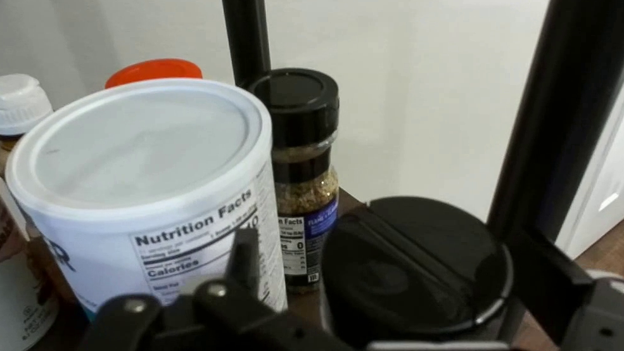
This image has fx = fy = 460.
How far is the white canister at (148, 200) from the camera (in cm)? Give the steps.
Physical size: about 9.0 cm
Endpoints: (25, 211), (272, 190)
Size in pixels = sqrt((272 - 25)^2 + (211 - 190)^2) = 248 px
Depth = focal length * physical size / size in pixels = 460 * 9.0 / 248 = 16.7 cm
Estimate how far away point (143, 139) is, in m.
0.192
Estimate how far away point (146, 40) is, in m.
0.440
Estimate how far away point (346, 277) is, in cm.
13.4
